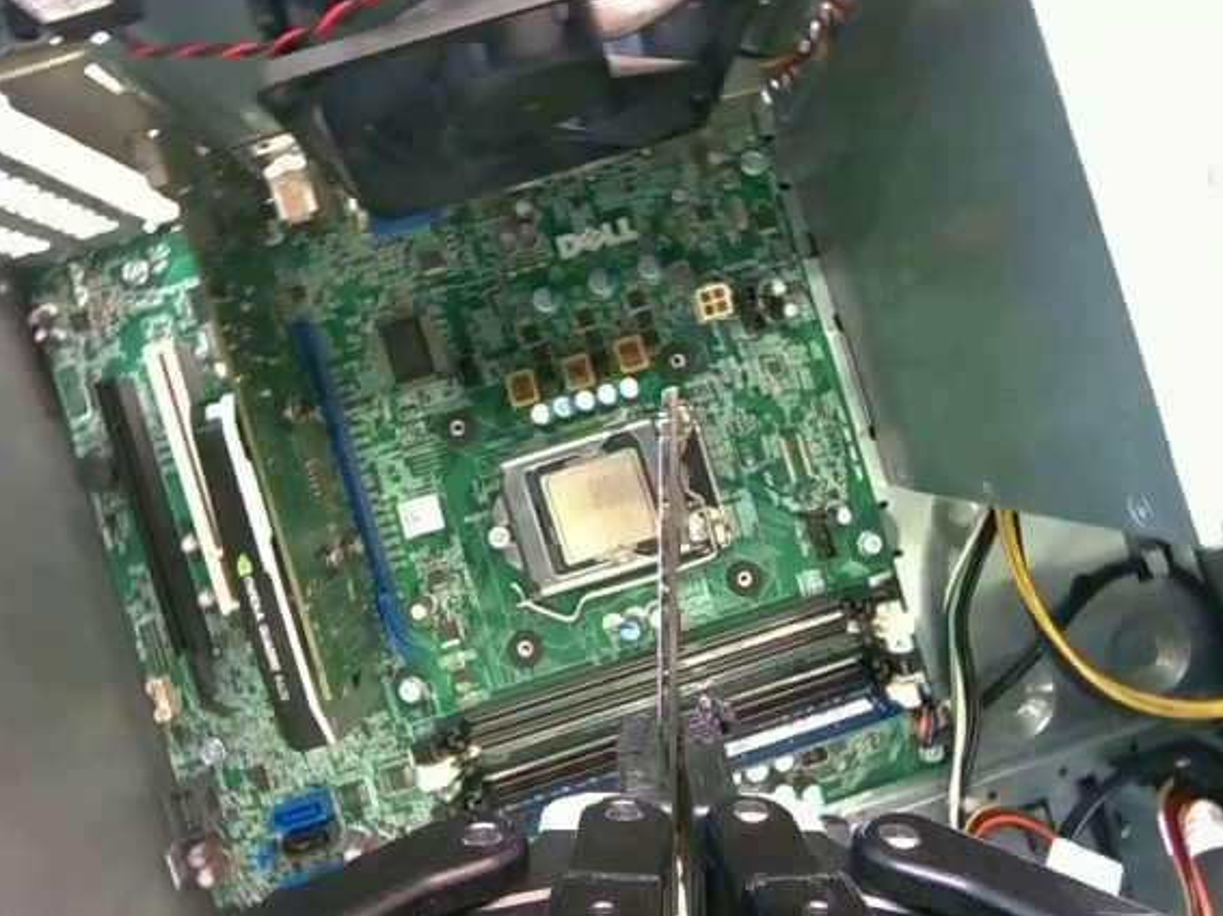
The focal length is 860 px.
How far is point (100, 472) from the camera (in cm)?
26.8
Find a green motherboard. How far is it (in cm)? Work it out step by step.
Pixel: (431, 389)
Edges: (106, 545), (849, 414)
Span in the image = √((849 - 106)² + (545 - 414)²) = 754 px
Physical span ≈ 24.5 cm
Distance from the camera = focal length × physical span / span in the image = 860 × 24.5 / 754 = 27.9 cm
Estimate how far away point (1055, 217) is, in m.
0.157
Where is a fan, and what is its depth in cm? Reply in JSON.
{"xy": [560, 50], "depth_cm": 16.9}
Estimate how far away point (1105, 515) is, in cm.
17.0
